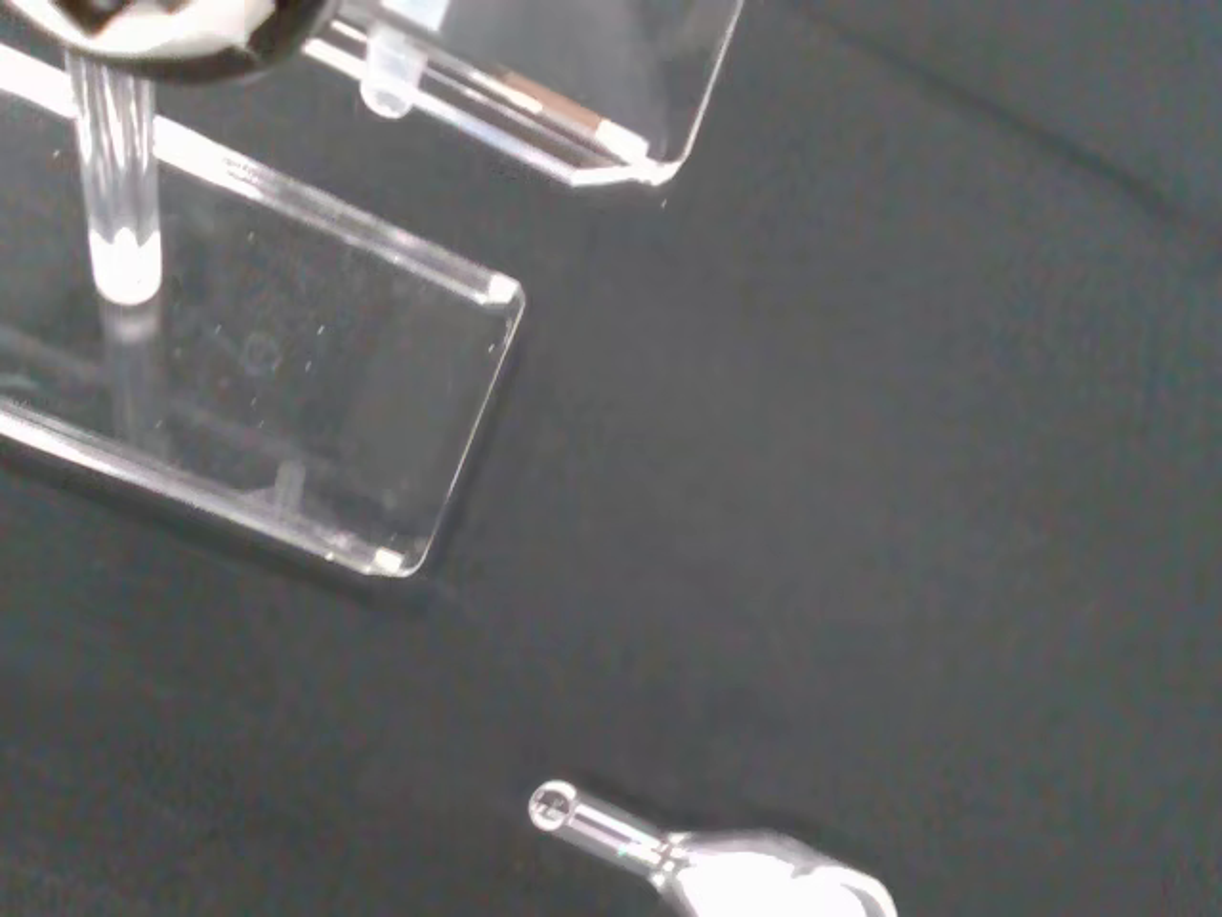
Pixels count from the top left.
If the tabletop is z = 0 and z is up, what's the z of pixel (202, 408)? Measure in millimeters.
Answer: 0 mm
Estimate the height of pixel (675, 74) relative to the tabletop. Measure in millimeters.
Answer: 188 mm
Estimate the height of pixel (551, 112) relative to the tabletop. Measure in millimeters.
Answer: 185 mm
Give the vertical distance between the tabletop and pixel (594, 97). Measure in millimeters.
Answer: 187 mm
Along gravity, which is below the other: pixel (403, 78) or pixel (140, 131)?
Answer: Pixel (140, 131)
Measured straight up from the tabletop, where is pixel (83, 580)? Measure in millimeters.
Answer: 0 mm
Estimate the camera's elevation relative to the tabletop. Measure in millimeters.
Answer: 312 mm
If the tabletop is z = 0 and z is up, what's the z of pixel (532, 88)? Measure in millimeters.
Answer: 186 mm
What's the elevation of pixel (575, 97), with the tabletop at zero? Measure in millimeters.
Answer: 186 mm
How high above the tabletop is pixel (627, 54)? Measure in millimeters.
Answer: 188 mm
